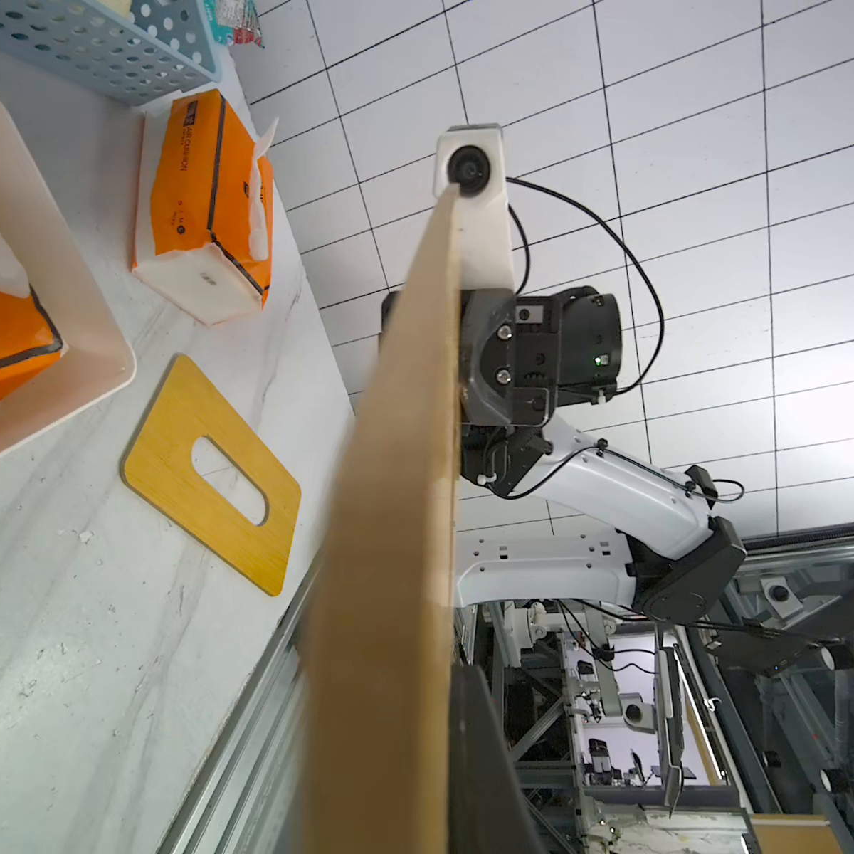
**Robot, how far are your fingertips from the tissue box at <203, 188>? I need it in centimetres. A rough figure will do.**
40 cm

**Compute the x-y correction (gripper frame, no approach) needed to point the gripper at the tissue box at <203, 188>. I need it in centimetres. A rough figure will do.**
left by 16 cm; up by 8 cm

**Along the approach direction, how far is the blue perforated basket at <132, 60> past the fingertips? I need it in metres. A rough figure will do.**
0.36 m

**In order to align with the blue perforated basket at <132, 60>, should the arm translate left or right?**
left

